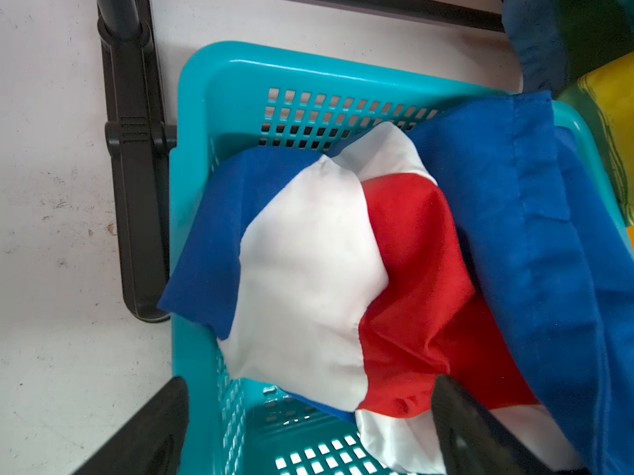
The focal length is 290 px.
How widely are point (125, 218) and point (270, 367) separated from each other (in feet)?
0.45

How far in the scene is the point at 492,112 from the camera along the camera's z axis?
17.5 cm

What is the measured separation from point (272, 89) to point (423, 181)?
104mm

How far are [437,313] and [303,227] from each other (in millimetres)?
78

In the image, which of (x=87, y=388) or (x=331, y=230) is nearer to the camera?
(x=331, y=230)

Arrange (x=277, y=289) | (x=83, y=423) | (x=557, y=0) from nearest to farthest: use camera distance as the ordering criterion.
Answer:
(x=277, y=289), (x=83, y=423), (x=557, y=0)

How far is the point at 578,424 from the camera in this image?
11.5 centimetres

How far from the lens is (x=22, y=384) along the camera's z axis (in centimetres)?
17.6

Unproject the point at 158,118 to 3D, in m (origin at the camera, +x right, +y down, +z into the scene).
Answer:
(-0.113, -0.079, 0.205)

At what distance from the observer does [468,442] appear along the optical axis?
7.8cm

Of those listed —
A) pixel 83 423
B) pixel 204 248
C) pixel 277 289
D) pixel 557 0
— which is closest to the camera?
pixel 204 248

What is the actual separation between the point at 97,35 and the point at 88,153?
0.10 meters

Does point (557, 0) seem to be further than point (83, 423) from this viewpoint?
Yes

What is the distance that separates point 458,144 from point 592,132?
21.0cm

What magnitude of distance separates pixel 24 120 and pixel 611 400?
0.37 metres

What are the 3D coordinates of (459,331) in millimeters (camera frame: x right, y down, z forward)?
(76, 47, 162)

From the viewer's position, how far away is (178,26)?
25.9 centimetres

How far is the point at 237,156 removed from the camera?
0.501 feet

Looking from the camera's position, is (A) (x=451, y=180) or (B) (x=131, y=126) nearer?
(A) (x=451, y=180)

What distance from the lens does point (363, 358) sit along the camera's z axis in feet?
0.53

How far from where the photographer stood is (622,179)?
0.27 m

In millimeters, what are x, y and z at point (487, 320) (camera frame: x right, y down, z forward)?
(90, 41, 159)

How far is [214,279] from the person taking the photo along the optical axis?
0.394 feet
